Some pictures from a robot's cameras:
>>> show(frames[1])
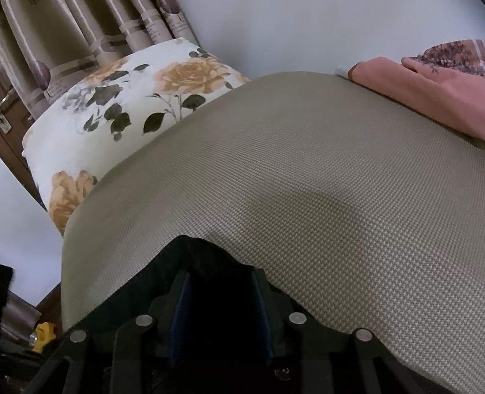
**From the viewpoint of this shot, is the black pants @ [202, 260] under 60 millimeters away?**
No.

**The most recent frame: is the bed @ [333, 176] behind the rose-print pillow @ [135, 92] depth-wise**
No.

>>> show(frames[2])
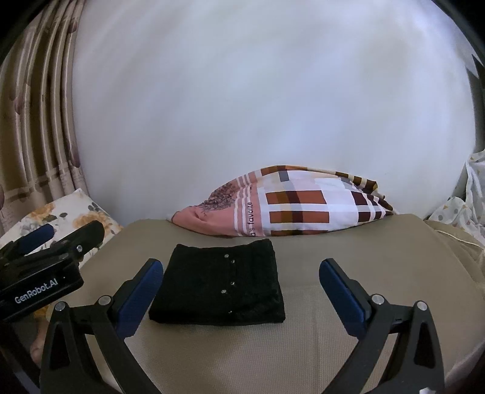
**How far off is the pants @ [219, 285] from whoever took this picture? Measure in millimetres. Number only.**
347

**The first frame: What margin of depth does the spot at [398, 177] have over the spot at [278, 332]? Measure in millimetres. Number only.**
99

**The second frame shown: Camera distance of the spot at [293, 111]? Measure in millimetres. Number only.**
569

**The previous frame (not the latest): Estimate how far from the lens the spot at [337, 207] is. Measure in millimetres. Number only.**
168

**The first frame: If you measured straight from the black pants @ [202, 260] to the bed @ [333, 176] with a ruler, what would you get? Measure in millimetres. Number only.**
138

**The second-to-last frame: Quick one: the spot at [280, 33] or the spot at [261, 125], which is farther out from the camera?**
spot at [280, 33]

